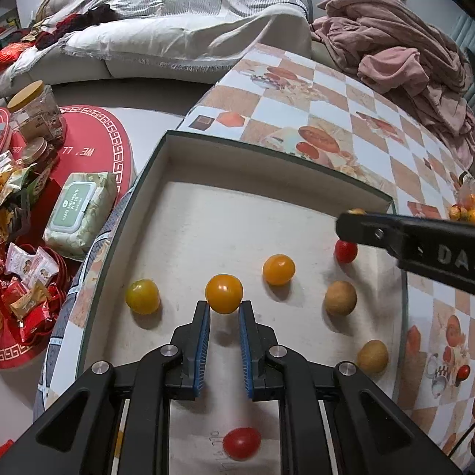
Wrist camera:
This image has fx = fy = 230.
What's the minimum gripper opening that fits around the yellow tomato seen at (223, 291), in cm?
2.1 cm

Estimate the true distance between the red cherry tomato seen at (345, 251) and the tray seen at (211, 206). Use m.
0.110 m

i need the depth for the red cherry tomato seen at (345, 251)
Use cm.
15.6 cm

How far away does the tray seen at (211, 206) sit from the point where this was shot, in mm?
173 mm

